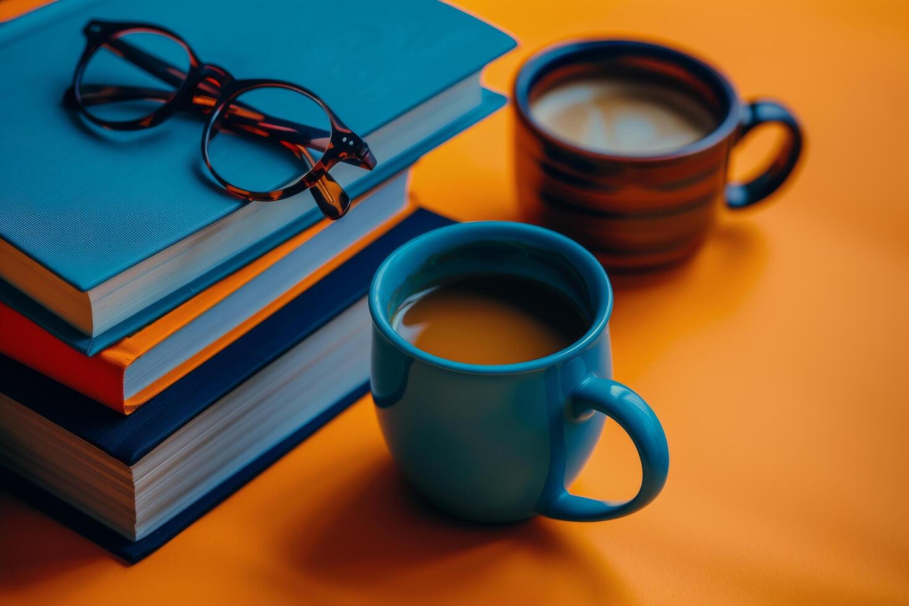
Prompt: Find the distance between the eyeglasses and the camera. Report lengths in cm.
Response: 55.8 cm.

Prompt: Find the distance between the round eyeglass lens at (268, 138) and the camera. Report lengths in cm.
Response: 55.3 cm.

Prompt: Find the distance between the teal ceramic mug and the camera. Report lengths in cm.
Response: 49.4 cm.

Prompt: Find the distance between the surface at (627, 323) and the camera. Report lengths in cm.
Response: 64.3 cm.

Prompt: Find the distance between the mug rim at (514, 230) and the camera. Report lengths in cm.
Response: 54.4 cm.

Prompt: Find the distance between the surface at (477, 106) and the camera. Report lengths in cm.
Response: 62.0 cm.

